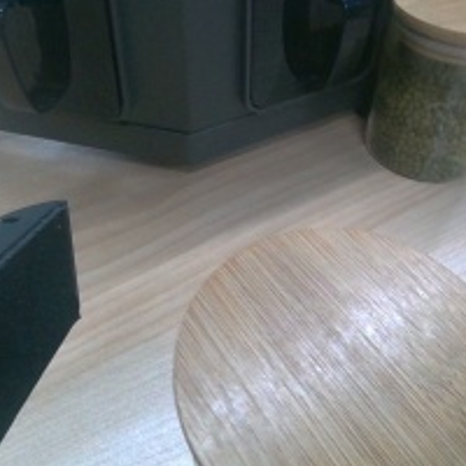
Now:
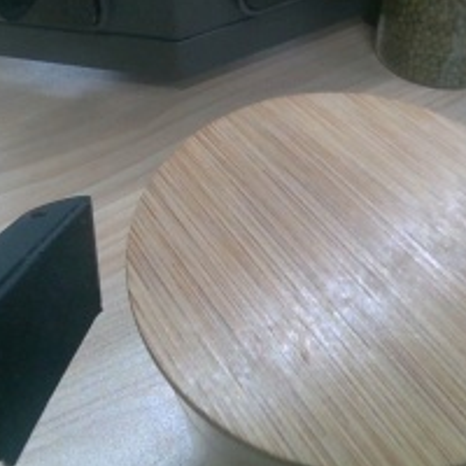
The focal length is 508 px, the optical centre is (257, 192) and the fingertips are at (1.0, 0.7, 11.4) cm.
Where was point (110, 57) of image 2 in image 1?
[128, 143]
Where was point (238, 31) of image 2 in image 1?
[244, 124]
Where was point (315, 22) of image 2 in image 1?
[312, 115]
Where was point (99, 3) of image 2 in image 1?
[122, 98]
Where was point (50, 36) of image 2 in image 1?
[74, 123]
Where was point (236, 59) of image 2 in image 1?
[240, 148]
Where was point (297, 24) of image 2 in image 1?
[296, 117]
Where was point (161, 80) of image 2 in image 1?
[172, 164]
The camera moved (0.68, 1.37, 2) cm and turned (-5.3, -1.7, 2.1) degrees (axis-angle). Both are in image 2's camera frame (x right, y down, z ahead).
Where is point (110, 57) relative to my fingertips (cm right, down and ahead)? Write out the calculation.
Same point in image 1: (128, 143)
Lens distortion: small
Without the rotation = (128, 143) rotated by (5.3, 1.7, -2.1) degrees = (140, 100)
Disparity in y = 100 - 57 = 43 px
Pixels from centre = 100 - 192 = -92 px
Depth = (focal length * move down - pixels from centre * move ahead) / disparity = (508 * 1.37 - (-92) * 2) / 43 = (695.96 - (-184)) / 43 = 879.96 / 43 = 20.5 cm
Right of the camera = (x - centre x) * depth / focal length = (110 - 257) * 20.5 / 508 = -5.9 cm
Down from the camera = (y - centre y) * depth / focal length = (57 - 192) * 20.5 / 508 = -5.4 cm
From the fingertips = (right, down, depth) - fingertips = (-5.9, -5.4, 20.5) - (1.0, 0.7, 11.4) = (-6.9, -6.1, 9.1) cm
Is that point where the fingertips would close? no
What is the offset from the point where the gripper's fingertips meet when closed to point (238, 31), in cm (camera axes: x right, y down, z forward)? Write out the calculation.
Same point in image 1: (244, 124)
Lens distortion: small
Without the rotation = (244, 124) rotated by (5.3, 1.7, -2.1) degrees = (256, 76)
Disparity in y = 76 - 31 = 45 px
Pixels from centre = 76 - 192 = -116 px
Depth = (focal length * move down - pixels from centre * move ahead) / disparity = (508 * 1.37 - (-116) * 2) / 45 = (695.96 - (-232)) / 45 = 927.96 / 45 = 20.6 cm
Right of the camera = (x - centre x) * depth / focal length = (238 - 257) * 20.6 / 508 = -0.8 cm
Down from the camera = (y - centre y) * depth / focal length = (31 - 192) * 20.6 / 508 = -6.5 cm
From the fingertips = (right, down, depth) - fingertips = (-0.8, -6.5, 20.6) - (1.0, 0.7, 11.4) = (-1.8, -7.2, 9.2) cm
Is that point where the fingertips would close? no
